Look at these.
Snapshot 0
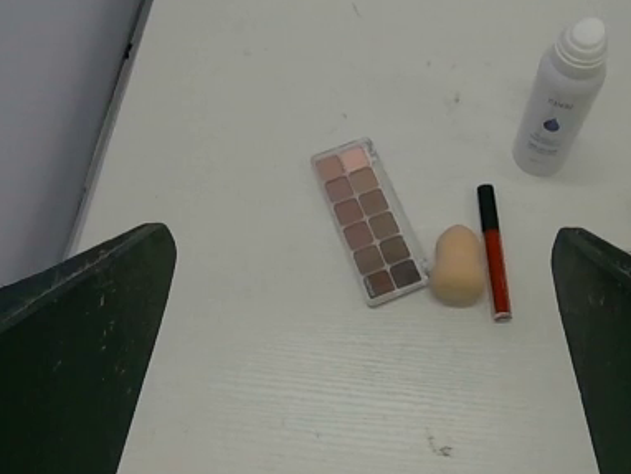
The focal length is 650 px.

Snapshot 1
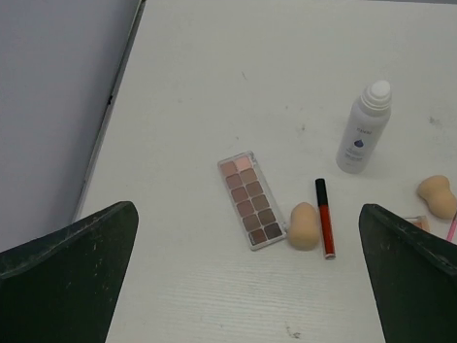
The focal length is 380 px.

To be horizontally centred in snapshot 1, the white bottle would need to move left.
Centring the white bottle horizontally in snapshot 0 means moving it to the left.
